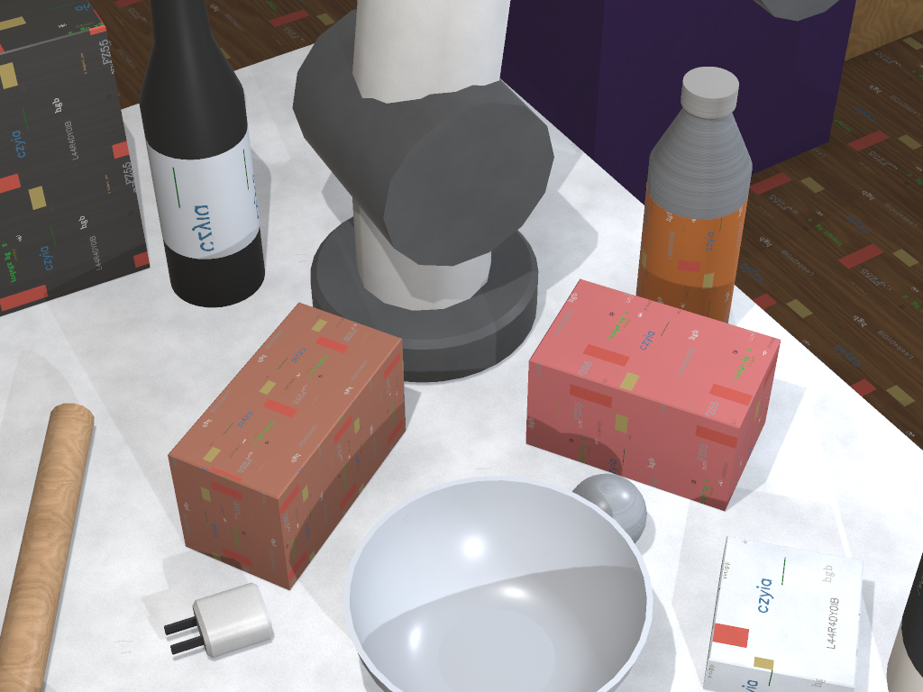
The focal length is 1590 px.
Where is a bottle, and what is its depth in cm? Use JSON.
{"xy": [696, 201], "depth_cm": 87.4}
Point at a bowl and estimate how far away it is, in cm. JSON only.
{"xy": [498, 592], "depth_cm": 82.2}
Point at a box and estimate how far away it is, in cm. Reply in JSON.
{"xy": [784, 621], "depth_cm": 78.4}
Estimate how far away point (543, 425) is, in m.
0.887
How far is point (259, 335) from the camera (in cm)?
97.0
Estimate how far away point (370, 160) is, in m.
0.840
